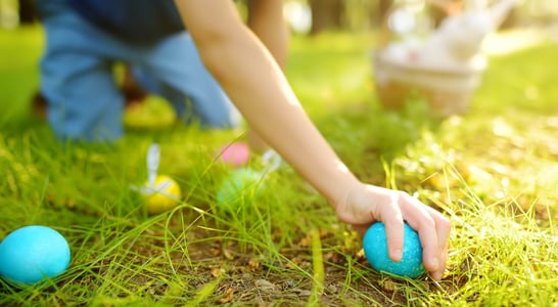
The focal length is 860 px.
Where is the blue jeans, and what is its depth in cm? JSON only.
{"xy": [100, 90], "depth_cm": 186.3}
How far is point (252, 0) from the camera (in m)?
1.535
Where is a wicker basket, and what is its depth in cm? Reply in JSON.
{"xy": [426, 84], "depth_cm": 189.9}
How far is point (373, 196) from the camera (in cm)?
114.3
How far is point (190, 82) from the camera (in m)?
1.919
